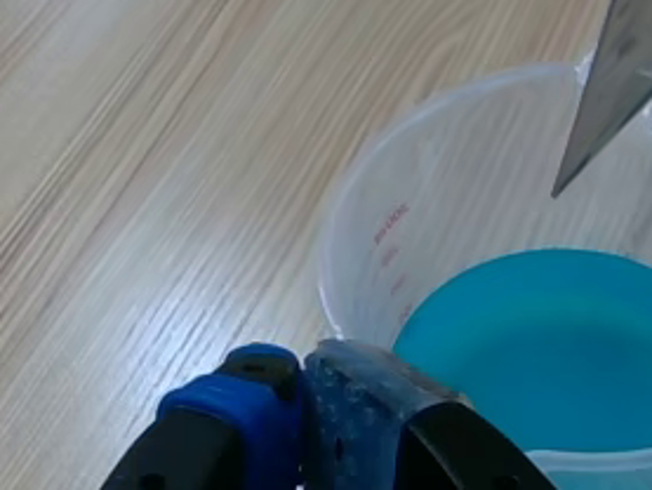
depth at the spot at x=83, y=210: 0.322 metres
greater camera distance (the spot at x=62, y=104, the spot at x=102, y=302): the spot at x=62, y=104
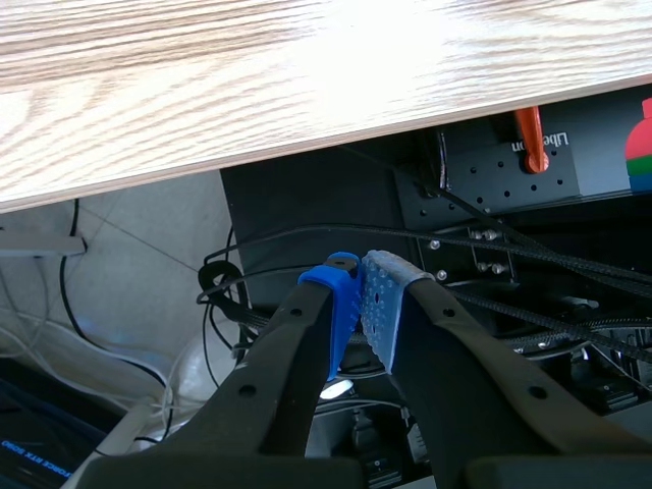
depth at the spot at x=519, y=157: 0.400 metres
greater camera distance (the spot at x=153, y=133, the spot at x=38, y=252): the spot at x=38, y=252
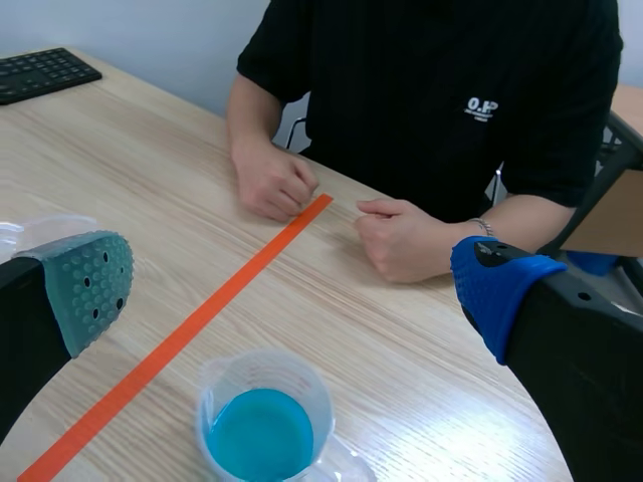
depth at the spot at x=583, y=124: 0.499 metres
greater camera distance (the spot at x=407, y=131, the spot at x=221, y=396): the spot at x=407, y=131
